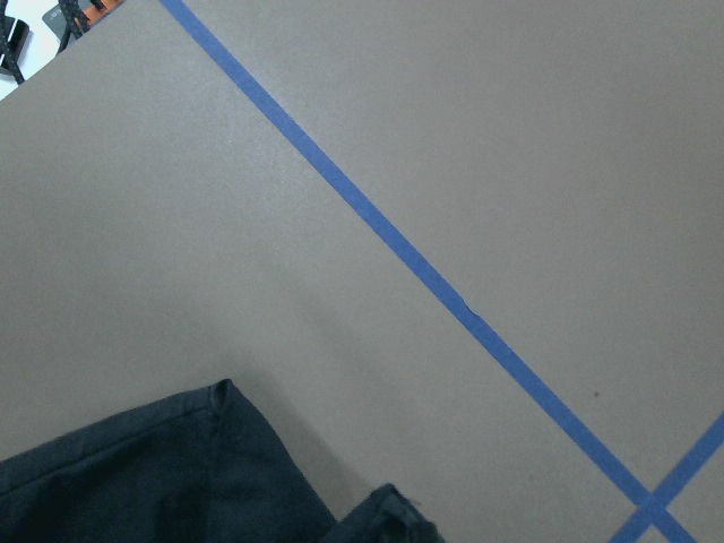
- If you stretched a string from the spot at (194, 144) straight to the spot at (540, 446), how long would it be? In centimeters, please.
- 25.0 cm
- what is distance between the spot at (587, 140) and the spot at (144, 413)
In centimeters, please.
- 28.3 cm
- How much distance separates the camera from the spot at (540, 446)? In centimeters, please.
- 26.9 cm
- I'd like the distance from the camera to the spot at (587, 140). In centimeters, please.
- 30.1 cm
